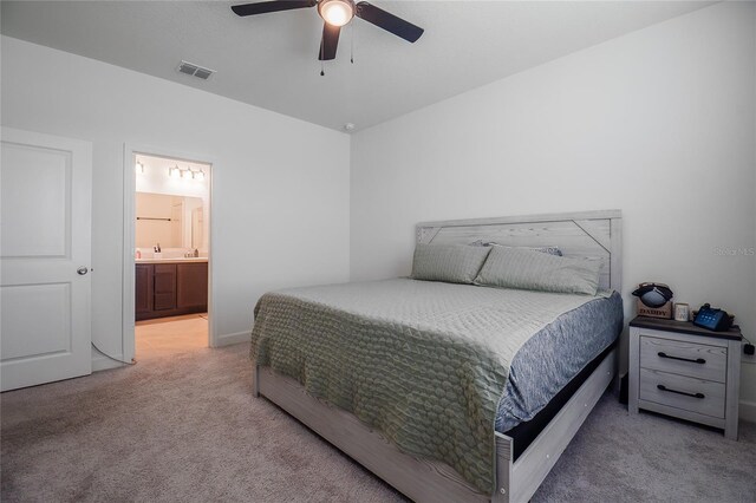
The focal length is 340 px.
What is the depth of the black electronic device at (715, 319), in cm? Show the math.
Edges: (695, 312), (731, 327)
Real size ≈ 21.8 cm
Apparent size = √((731 − 695)² + (327 − 312)²) = 39 px
Distance = focal length × real size / apparent size = 340 × 21.8 / 39 = 190.1 cm
